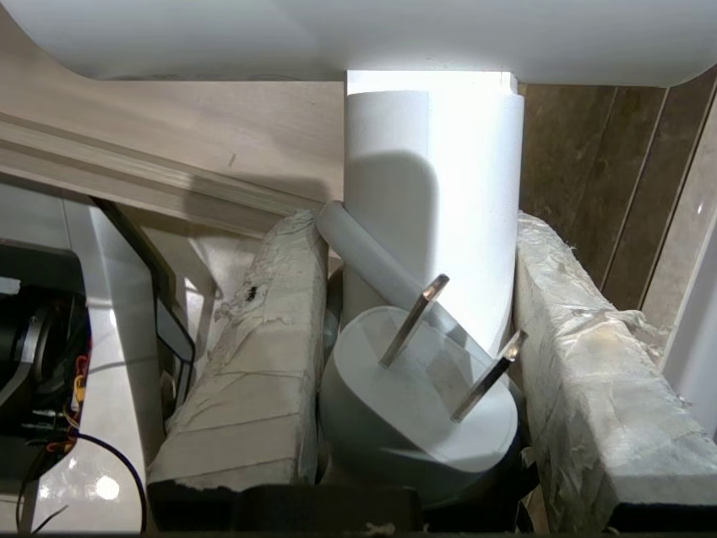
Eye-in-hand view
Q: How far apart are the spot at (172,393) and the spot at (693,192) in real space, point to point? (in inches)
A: 27.5in
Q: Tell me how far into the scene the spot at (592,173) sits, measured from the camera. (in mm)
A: I'd say 598mm.
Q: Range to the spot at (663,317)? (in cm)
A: About 47.7cm from the camera.
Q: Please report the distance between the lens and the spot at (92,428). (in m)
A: The depth is 0.723m.
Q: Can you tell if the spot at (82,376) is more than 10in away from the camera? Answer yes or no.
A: Yes.
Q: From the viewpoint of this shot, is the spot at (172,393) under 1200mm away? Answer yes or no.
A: Yes.
